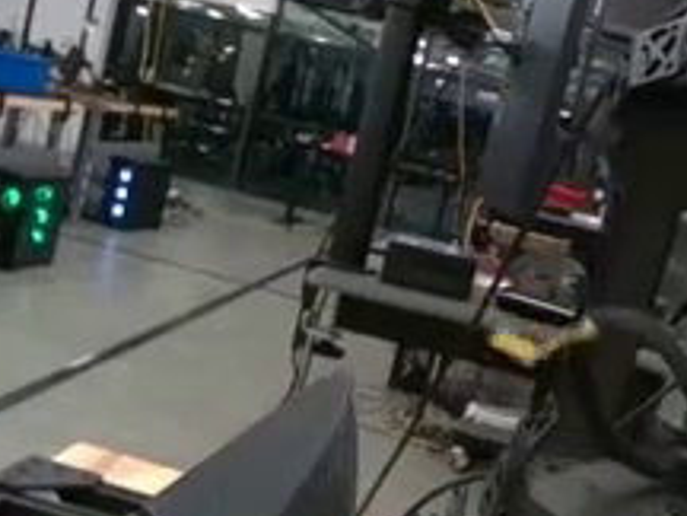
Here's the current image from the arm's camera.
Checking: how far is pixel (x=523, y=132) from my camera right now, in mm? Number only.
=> 1202
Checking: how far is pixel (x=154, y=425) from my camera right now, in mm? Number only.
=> 3445
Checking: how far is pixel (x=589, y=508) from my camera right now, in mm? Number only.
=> 365
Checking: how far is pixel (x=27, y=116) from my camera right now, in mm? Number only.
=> 5513
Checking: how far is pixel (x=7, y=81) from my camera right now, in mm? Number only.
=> 4898
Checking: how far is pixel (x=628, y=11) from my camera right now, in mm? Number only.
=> 5189
